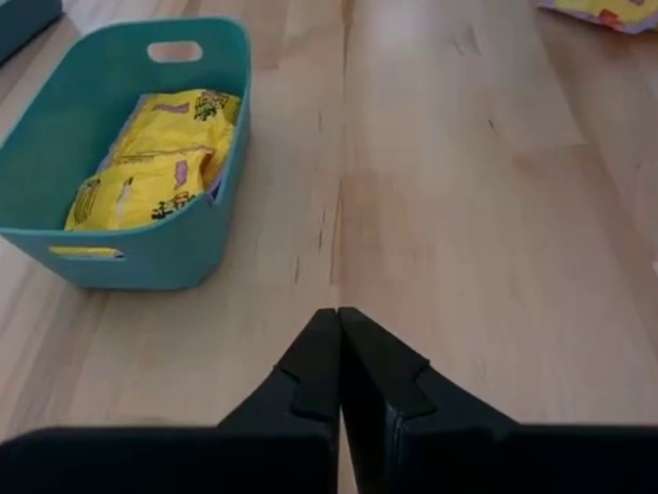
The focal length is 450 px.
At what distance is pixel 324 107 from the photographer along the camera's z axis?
291mm

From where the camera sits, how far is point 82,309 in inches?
8.26

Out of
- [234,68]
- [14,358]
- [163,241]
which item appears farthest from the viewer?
[234,68]

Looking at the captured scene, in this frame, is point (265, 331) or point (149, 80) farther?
point (149, 80)

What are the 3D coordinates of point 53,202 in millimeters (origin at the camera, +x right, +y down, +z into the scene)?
(-142, -23, 220)

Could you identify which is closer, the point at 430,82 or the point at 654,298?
the point at 654,298

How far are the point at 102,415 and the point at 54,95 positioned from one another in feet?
0.551

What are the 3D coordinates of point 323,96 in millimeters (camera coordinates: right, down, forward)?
(-4, -99, 298)

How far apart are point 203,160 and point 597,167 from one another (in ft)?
0.677

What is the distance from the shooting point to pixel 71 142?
23.6 centimetres

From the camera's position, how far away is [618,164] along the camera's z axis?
25.0 cm

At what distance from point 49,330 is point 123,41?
169mm

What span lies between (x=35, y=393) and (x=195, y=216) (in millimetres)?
108

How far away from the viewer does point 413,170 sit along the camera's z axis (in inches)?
10.02

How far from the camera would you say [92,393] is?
18.5cm

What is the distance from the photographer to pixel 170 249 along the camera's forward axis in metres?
0.180

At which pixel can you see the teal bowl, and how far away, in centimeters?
(24,206), 20.0 centimeters

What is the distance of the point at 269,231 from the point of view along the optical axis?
23.3cm
